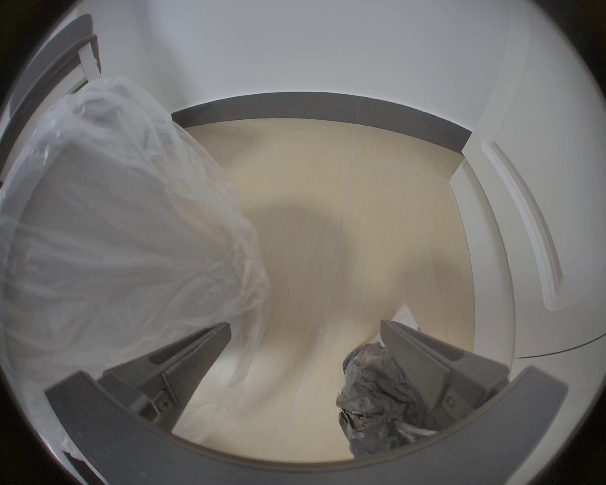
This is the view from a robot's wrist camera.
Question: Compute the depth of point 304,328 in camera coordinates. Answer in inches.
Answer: Maybe 7.9 in.

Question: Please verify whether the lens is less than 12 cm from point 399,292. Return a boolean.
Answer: false

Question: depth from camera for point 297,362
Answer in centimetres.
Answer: Maybe 18.1 cm.

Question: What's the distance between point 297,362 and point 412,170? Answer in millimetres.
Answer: Around 456 mm, point to point.

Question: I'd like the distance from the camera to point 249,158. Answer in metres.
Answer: Close to 0.379 m.

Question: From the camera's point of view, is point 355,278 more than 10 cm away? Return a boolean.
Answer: true

